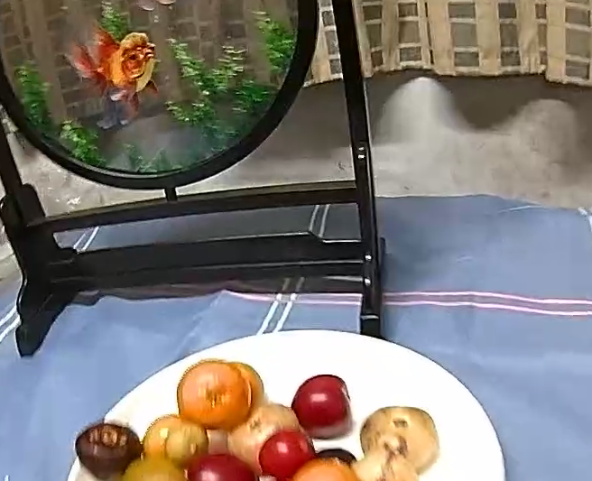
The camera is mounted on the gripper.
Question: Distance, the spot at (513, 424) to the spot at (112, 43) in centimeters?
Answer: The distance is about 41.8cm.

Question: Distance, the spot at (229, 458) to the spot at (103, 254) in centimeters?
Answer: The distance is about 31.1cm.

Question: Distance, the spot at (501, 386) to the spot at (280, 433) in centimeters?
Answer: The distance is about 16.3cm.

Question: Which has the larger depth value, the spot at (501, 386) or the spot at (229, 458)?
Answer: The spot at (501, 386) is further away.

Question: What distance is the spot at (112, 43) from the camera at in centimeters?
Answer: It's about 42.9cm away.

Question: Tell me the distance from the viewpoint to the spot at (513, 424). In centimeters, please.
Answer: I'd say 31.9cm.

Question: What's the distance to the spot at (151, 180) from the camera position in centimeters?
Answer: Around 47.8cm.

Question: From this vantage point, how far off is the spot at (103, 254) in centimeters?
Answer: 53.2cm.

